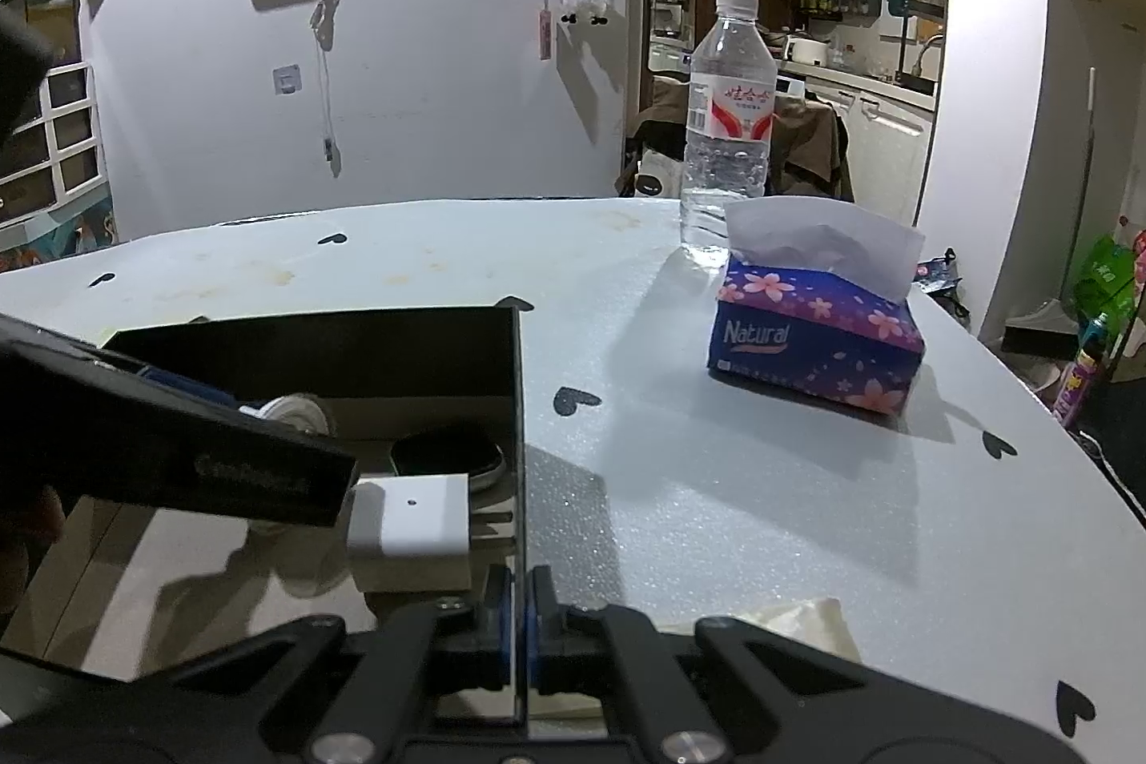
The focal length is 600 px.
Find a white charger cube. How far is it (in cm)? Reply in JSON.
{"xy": [410, 524], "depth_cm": 19.7}
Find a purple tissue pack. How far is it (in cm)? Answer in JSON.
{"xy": [810, 332], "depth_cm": 27.7}
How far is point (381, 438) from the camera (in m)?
0.270
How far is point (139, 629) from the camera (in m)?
0.184
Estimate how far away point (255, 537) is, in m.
0.225
